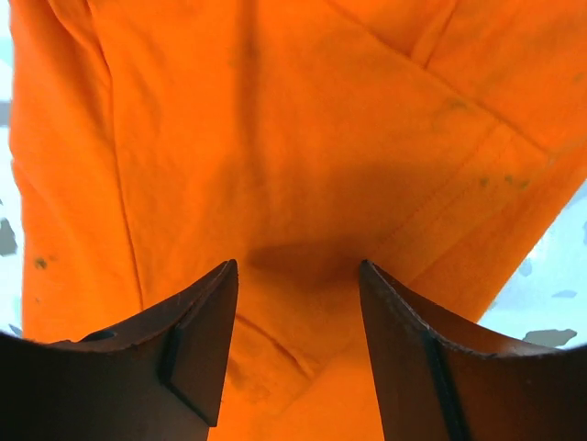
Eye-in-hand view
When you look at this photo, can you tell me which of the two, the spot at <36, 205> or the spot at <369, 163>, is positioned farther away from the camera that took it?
The spot at <36, 205>

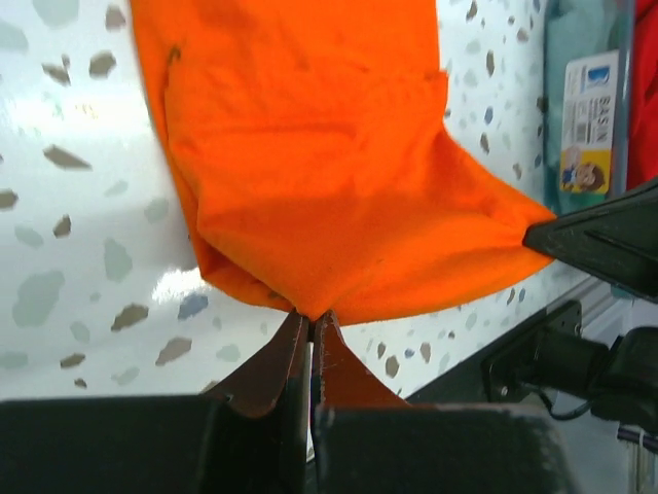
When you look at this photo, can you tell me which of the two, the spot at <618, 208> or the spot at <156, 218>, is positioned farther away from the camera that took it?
The spot at <618, 208>

